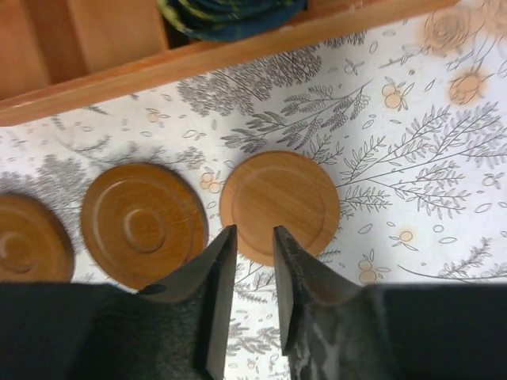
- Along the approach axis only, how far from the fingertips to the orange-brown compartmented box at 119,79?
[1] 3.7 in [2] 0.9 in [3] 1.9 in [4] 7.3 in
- [1] 3.7 in
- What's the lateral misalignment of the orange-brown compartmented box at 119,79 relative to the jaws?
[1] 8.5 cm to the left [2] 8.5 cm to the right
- [1] 8.5 cm to the left
